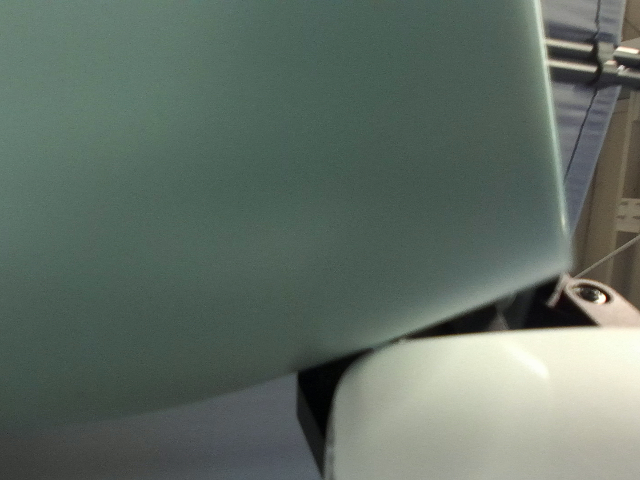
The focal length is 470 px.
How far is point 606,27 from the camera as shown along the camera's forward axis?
1.749 feet

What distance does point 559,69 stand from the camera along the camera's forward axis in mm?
514

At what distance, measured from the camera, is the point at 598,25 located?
1.741 ft

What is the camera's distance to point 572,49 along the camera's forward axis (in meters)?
0.519

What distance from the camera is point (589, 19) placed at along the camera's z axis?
0.528m
